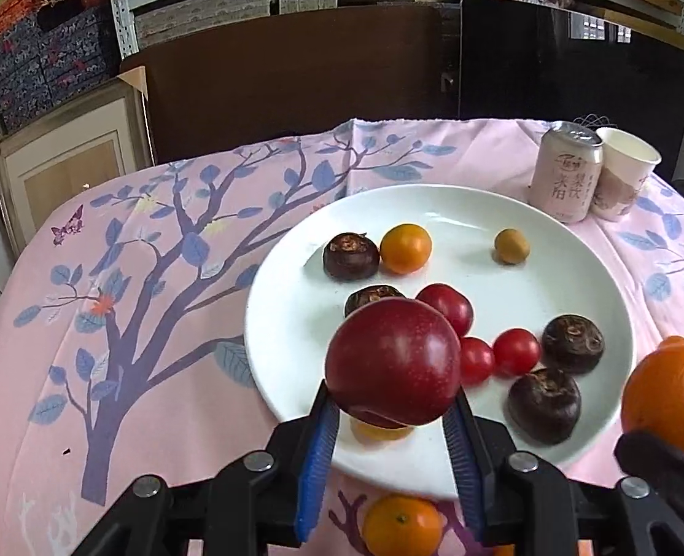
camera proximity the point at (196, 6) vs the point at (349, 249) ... The point at (349, 249)
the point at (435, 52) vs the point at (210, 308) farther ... The point at (435, 52)
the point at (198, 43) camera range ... 32.6 inches
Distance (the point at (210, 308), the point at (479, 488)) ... 9.9 inches
